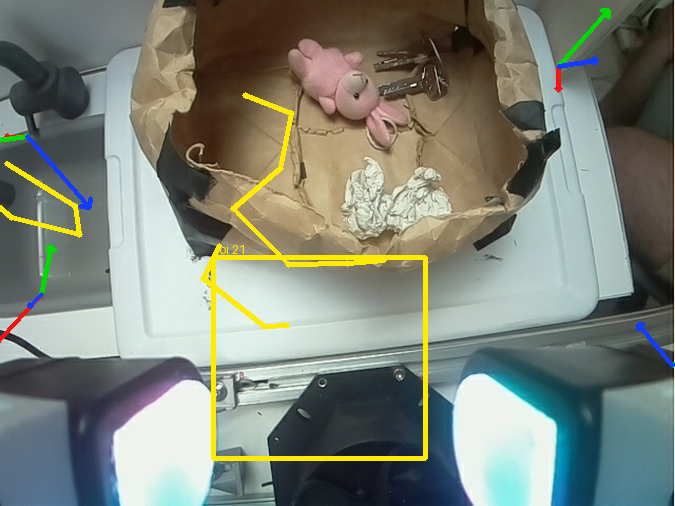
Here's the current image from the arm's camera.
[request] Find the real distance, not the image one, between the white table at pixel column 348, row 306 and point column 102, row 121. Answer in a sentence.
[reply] distance from the white table at pixel column 348, row 306 to point column 102, row 121 is roughly 29.0 cm
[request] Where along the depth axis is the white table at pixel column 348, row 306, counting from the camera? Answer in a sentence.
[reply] The range from the camera to the white table at pixel column 348, row 306 is 28.5 cm.
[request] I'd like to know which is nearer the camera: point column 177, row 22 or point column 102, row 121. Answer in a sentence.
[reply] Out of point column 177, row 22 and point column 102, row 121, closest to the camera is point column 177, row 22.
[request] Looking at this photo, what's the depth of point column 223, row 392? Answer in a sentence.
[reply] The estimated depth of point column 223, row 392 from the camera is 28.0 cm.
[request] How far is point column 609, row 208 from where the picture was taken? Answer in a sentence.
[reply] Point column 609, row 208 appears at a camera distance of 28.5 cm.
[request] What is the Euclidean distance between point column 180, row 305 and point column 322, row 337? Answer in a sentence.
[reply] The distance separating point column 180, row 305 and point column 322, row 337 is roughly 12.2 cm.
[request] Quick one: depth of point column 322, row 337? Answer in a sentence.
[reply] Point column 322, row 337 is at a depth of 28.3 cm.
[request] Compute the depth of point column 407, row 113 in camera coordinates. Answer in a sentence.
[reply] The estimated depth of point column 407, row 113 from the camera is 30.1 cm.
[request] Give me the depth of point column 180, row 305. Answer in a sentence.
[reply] Point column 180, row 305 appears at a camera distance of 29.0 cm.
